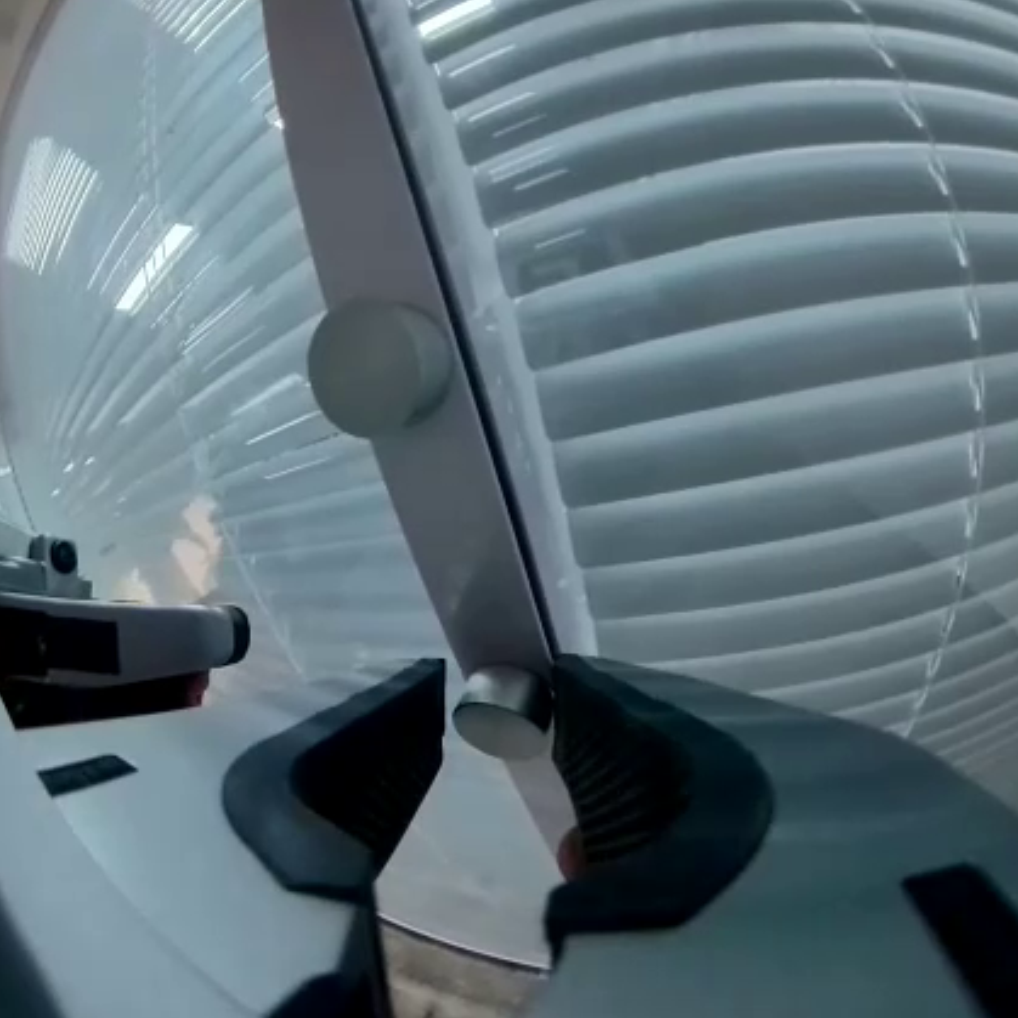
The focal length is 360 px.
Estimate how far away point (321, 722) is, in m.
0.061
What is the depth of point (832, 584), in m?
0.083
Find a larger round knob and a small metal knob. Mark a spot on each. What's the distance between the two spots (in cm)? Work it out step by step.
Larger round knob: pixel (380, 363), depth: about 7.2 cm
Small metal knob: pixel (494, 713), depth: about 9.3 cm
Difference across the image: about 9.3 cm
Depth difference = 9.3 - 7.2 = 2.1 cm
Straight-line distance = sqrt(difference across the image^2 + depth difference^2) = sqrt(9.3^2 + 2.1^2) = 9.5 cm
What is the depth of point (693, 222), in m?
0.069
